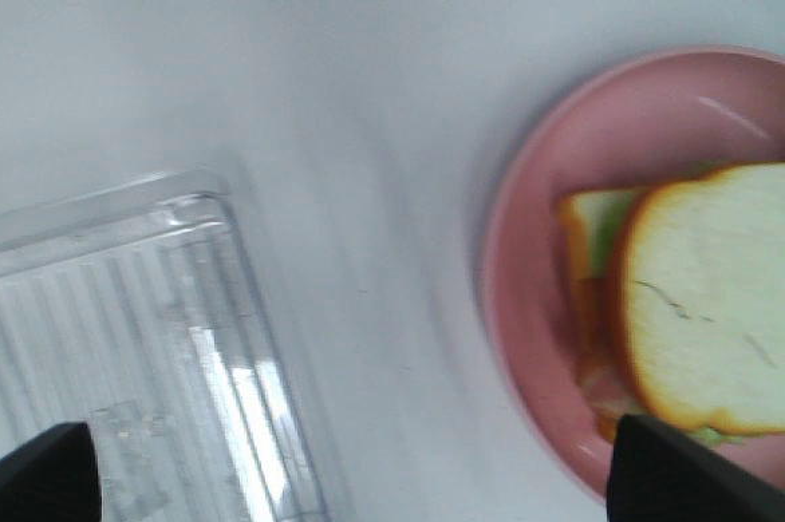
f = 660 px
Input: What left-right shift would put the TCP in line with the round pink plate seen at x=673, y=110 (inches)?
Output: 5.7 inches to the right
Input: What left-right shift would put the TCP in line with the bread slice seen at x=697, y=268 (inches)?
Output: 5.2 inches to the right
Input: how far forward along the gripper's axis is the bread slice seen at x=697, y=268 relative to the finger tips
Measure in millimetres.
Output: About 134 millimetres
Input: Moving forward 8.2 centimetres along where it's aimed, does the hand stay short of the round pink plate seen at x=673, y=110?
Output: Yes
